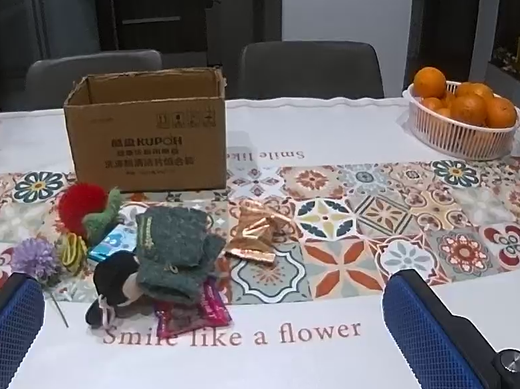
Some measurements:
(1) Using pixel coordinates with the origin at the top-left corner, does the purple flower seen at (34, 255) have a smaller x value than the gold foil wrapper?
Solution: yes
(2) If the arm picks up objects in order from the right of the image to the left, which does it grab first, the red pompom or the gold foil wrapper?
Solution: the gold foil wrapper
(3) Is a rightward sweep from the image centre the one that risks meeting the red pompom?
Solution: no
